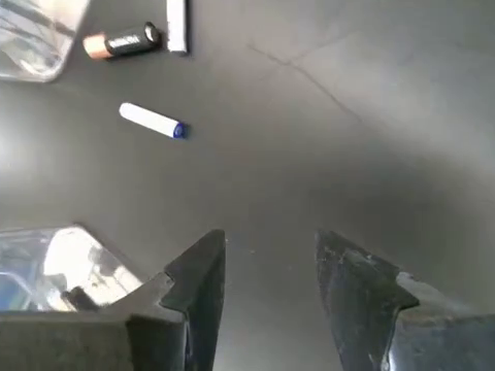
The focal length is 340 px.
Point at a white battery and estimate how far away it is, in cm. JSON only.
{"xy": [150, 122], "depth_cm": 20.5}
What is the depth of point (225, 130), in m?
0.194
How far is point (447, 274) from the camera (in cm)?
15.6
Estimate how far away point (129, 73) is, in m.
0.218
